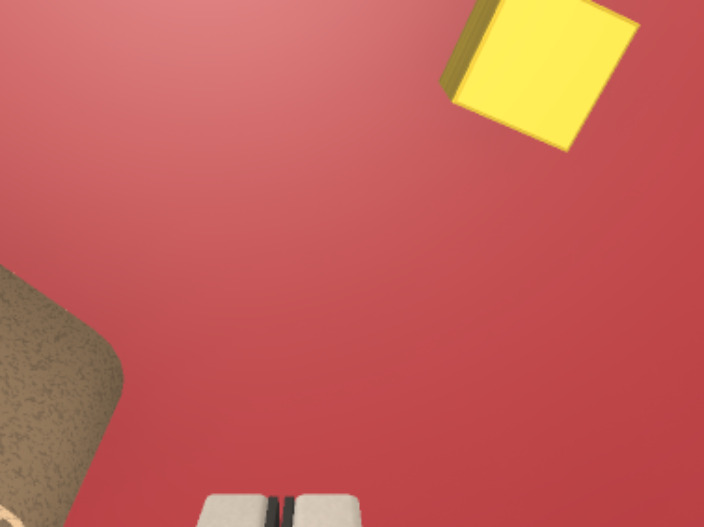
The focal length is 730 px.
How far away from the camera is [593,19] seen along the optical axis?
0.442 ft

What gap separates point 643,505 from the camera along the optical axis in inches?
8.33

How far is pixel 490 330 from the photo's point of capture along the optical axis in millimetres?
186

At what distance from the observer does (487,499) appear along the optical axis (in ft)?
0.688

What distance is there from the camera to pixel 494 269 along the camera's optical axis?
17.9 cm

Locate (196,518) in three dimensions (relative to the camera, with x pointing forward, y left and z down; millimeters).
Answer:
(210, 45, 75)

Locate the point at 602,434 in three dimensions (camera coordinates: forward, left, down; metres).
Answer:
(0.201, -0.069, 0.047)

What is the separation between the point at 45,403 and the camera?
153 millimetres

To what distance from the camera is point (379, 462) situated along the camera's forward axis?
203 mm

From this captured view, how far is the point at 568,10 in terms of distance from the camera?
0.134m
